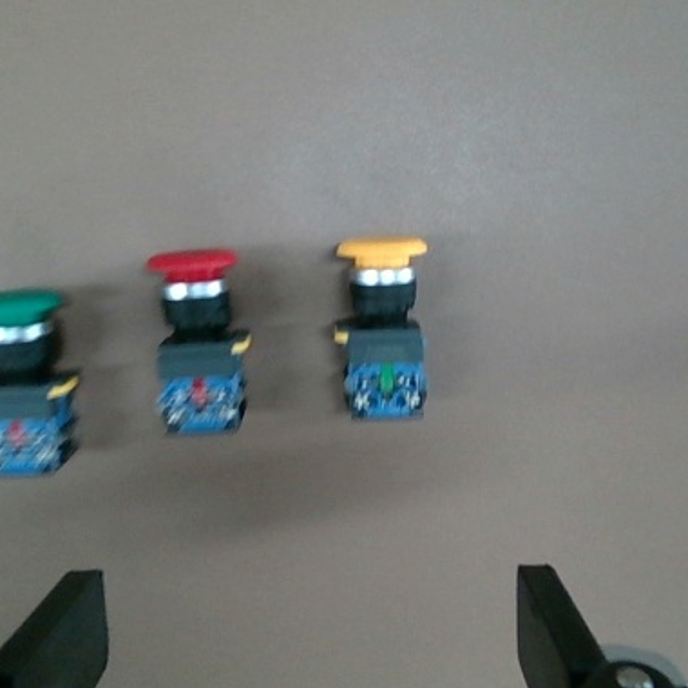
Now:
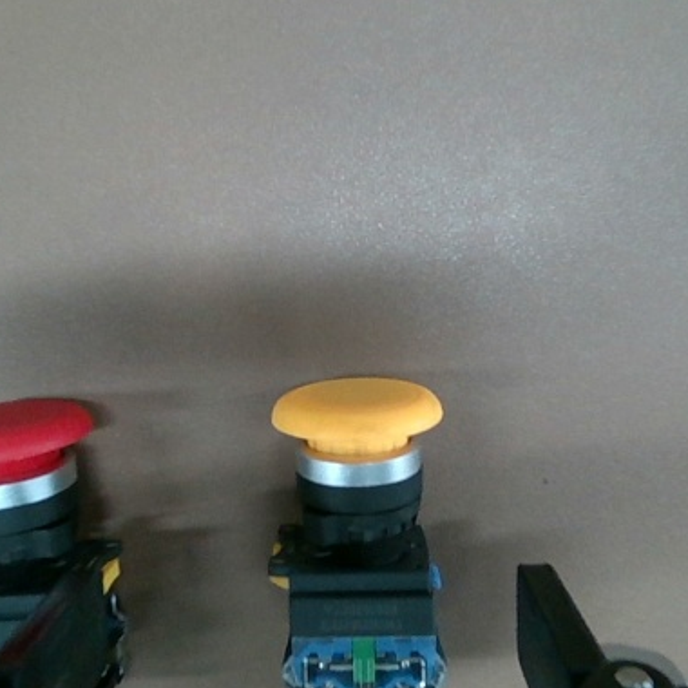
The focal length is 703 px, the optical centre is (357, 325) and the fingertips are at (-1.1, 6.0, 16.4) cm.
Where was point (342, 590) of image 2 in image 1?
[376, 338]
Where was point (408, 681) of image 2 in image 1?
[409, 390]
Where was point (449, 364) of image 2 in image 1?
[430, 228]
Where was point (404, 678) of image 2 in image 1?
[407, 387]
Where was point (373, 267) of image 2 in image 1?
[388, 175]
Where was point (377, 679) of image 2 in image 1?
[393, 388]
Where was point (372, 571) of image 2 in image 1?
[390, 328]
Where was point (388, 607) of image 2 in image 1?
[400, 347]
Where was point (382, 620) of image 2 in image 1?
[397, 354]
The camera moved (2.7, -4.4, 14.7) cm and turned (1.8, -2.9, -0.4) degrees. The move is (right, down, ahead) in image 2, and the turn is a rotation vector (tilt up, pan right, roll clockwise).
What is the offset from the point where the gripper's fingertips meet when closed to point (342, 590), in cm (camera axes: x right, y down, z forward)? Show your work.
Match in image 1: (376, 338)
Lens distortion: small
Without the rotation = (376, 338) rotated by (-1.8, 2.9, 0.4) degrees = (412, 360)
Disparity in y = 360 − 590 = -230 px
Pixels from centre = 360 − 325 = 35 px
Depth = (focal length × move down − pixels from centre × move ahead) / disparity = (703 × (-4.4) − 35 × 14.7) / (-230) = (-3093.2 − 514.5) / (-230) = -3607.7 / (-230) = 15.7 cm
Right of the camera = (x − centre x) × depth / focal length = (342 − 357) × 15.7 / 703 = -0.3 cm
Down from the camera = (y − centre y) × depth / focal length = (590 − 325) × 15.7 / 703 = 5.9 cm
Offset = (right, down, depth) − fingertips = (-0.3, 5.9, 15.7) − (-1.1, 6.0, 16.4) = (0.8, -0.1, -0.7) cm
Between the fingers? yes
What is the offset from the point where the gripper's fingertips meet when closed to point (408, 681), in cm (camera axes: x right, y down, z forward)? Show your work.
Match in image 1: (409, 390)
Lens distortion: small
Without the rotation = (409, 390) rotated by (-1.8, 2.9, 0.4) degrees = (445, 413)
Disparity in y = 413 − 681 = -268 px
Pixels from centre = 413 − 325 = 88 px
Depth = (focal length × move down − pixels from centre × move ahead) / disparity = (703 × (-4.4) − 88 × 14.7) / (-268) = (-3093.2 − 1293.6) / (-268) = -4386.8 / (-268) = 16.4 cm
Right of the camera = (x − centre x) × depth / focal length = (408 − 357) × 16.4 / 703 = 1.2 cm
Down from the camera = (y − centre y) × depth / focal length = (681 − 325) × 16.4 / 703 = 8.3 cm
Offset = (right, down, depth) − fingertips = (1.2, 8.3, 16.4) − (-1.1, 6.0, 16.4) = (2.3, 2.3, 0.0) cm
Between the fingers? no
